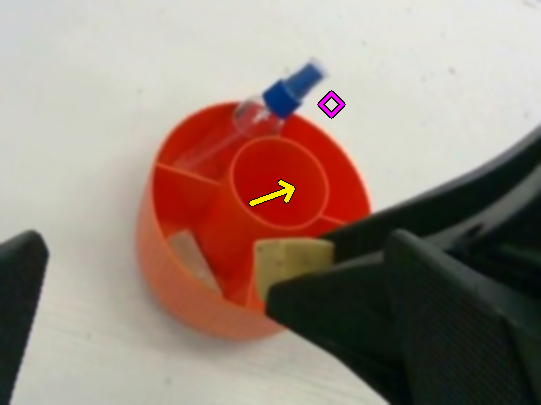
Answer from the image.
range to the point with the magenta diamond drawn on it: 20.7 inches
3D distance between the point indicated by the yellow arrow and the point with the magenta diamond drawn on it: 6.9 inches
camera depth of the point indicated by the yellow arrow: 14.8 inches
